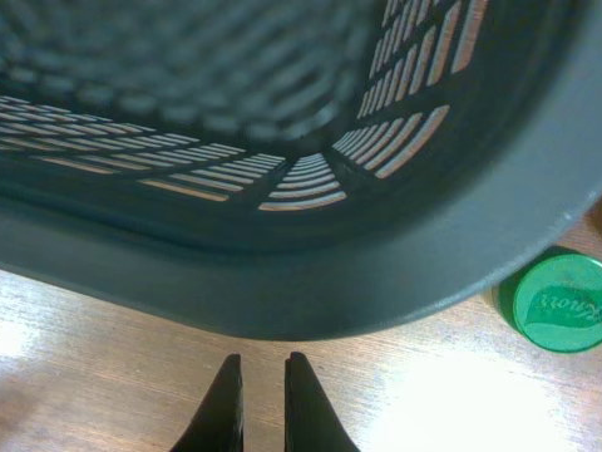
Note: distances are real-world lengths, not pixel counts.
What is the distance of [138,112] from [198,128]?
0.05m

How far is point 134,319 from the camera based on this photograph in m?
0.38

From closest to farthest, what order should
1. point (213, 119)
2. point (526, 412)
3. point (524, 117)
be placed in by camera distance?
1. point (524, 117)
2. point (213, 119)
3. point (526, 412)

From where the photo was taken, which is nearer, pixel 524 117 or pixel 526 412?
pixel 524 117

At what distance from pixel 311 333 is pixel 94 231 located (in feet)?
0.16

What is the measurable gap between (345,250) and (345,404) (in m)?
0.34

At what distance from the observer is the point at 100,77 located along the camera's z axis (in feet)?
1.06

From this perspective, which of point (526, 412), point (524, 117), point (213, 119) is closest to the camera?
point (524, 117)

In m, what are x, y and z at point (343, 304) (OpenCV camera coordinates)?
(0.008, 0.015, 0.079)

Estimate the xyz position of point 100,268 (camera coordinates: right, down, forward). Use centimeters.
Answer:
(-4.2, 0.9, 8.2)

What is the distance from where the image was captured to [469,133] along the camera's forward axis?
8.1 cm

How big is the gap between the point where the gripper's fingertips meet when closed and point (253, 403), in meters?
0.32

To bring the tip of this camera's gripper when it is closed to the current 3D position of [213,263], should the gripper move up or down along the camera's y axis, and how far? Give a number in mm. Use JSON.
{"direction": "up", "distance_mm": 27}

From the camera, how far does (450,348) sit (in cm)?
36.5

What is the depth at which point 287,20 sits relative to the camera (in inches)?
12.20

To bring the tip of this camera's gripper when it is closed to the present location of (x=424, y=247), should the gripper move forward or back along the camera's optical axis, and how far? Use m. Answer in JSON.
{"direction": "back", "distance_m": 0.018}

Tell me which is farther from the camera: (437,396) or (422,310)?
(437,396)

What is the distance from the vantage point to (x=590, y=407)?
364 millimetres

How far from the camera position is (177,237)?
0.274 feet

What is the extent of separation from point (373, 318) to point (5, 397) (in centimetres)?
48.9

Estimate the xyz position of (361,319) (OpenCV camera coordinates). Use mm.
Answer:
(11, 18, 79)

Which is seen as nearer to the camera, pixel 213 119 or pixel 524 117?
pixel 524 117

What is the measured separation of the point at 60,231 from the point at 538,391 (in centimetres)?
40.6

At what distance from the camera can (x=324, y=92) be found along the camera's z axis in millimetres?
316

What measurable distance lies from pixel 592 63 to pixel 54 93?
0.37 meters

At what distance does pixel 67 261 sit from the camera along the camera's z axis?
0.08 metres

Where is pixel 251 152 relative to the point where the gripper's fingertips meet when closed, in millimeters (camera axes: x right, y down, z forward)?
(-32, -93, 229)
